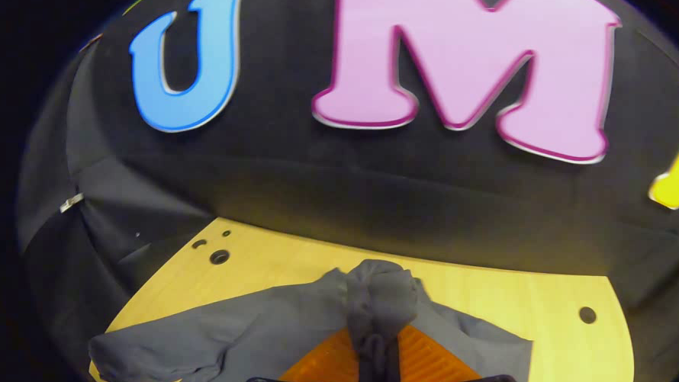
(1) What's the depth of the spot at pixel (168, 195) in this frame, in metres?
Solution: approximately 0.626 metres
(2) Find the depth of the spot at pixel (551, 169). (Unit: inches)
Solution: approximately 9.1 inches
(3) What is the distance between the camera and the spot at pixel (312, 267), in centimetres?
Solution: approximately 49.9 centimetres
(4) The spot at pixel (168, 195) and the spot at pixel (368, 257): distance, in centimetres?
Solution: approximately 62.9 centimetres
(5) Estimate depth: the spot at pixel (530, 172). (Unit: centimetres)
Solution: approximately 24.7 centimetres
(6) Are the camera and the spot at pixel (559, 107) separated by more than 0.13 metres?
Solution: yes
